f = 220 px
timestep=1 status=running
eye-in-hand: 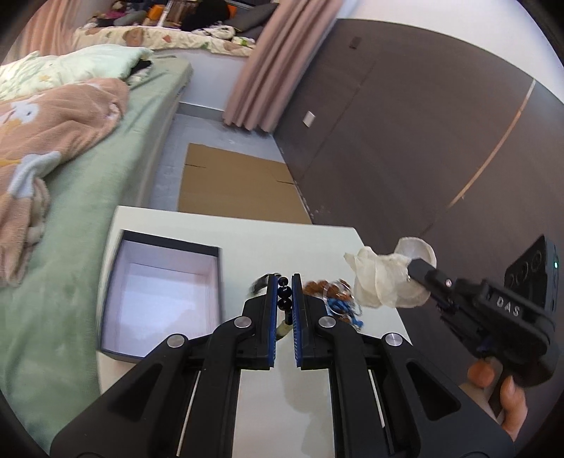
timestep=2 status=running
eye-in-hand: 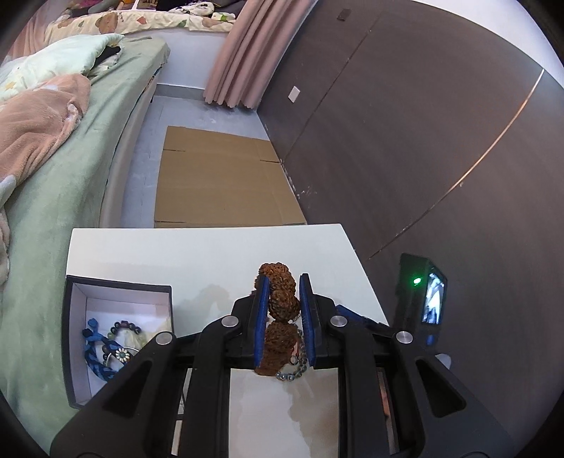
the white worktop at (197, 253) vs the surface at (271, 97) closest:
the white worktop at (197, 253)
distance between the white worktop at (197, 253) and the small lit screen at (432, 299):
25.7 cm
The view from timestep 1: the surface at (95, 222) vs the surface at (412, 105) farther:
the surface at (412, 105)
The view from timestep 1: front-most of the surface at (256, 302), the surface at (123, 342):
the surface at (256, 302)
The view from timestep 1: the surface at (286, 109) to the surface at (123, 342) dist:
179.8 cm
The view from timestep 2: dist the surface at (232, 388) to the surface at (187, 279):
13.4 cm
